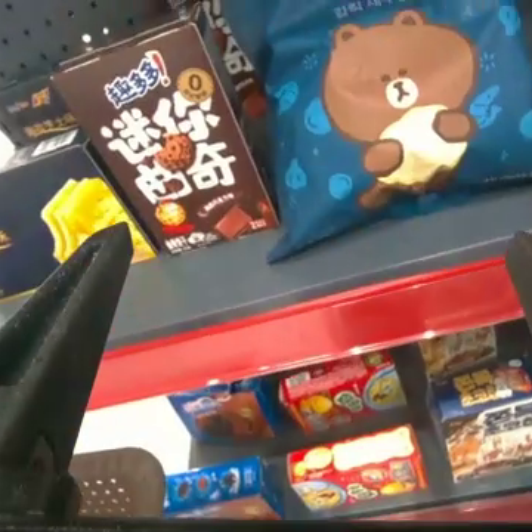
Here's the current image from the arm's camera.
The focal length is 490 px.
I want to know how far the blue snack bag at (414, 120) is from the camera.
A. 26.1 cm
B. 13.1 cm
A

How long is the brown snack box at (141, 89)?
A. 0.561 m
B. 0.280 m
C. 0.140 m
C

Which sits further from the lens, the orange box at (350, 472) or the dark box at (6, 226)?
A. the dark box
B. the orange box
B

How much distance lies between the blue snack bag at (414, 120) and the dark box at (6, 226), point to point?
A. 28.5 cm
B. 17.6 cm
A

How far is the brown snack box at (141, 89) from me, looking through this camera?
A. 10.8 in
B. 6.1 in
A

